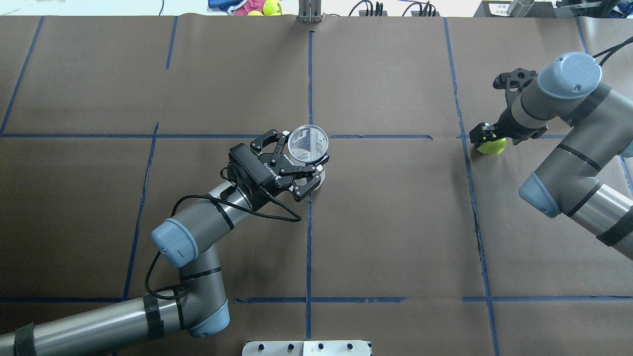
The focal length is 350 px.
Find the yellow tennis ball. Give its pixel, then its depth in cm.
(493, 148), 83.4 cm
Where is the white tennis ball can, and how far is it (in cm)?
(307, 143), 74.2 cm
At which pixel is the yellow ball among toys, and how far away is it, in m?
(271, 8), 1.113 m
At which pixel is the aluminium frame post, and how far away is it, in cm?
(309, 10), 99.0 cm
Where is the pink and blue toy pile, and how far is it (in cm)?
(233, 8), 116.3 cm
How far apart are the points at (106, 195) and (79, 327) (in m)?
0.39
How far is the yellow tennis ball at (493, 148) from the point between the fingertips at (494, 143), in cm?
2.3
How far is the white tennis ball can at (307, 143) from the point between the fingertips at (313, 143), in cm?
6.7
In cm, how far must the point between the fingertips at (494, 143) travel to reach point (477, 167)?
7.0
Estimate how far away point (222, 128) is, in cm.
89.9
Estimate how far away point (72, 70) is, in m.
0.97
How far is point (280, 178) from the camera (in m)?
0.62
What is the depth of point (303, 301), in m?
0.75
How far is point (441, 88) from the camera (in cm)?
94.7
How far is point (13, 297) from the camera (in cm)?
74.8
